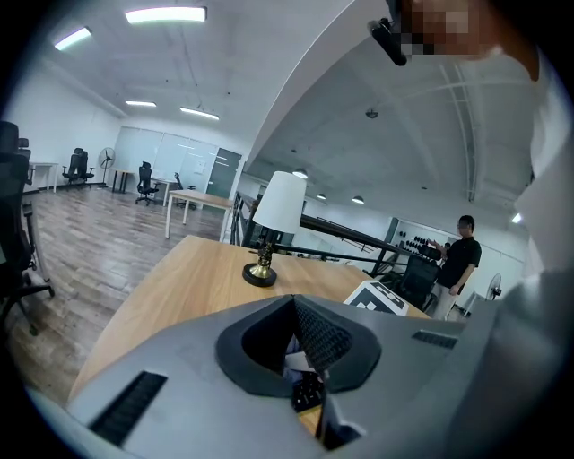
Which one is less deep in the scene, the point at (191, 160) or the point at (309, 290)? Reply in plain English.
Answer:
Measured from the camera, the closer of the point at (191, 160) and the point at (309, 290) is the point at (309, 290).
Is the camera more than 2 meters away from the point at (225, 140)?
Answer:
yes
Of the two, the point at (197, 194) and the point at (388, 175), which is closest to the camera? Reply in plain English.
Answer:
Measured from the camera, the closer of the point at (197, 194) and the point at (388, 175) is the point at (197, 194).
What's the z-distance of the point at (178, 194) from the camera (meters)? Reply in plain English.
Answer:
By my estimate, the point at (178, 194) is 1.62 meters from the camera.
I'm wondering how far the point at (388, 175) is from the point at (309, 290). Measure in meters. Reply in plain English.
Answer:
The point at (309, 290) and the point at (388, 175) sit about 5.15 meters from each other.
